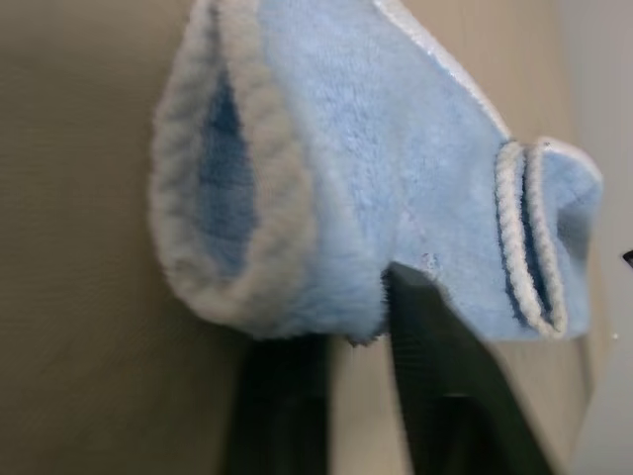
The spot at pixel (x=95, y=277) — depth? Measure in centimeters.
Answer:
approximately 6.3 cm
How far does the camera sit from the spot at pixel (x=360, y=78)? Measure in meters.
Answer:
approximately 0.098 m
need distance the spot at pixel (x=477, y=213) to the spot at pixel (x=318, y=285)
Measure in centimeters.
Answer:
approximately 10.8 cm
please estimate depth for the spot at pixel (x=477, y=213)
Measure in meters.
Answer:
approximately 0.149 m
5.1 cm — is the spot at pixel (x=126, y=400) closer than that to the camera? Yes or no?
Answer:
no
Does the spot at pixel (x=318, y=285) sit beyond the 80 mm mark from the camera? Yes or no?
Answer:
no
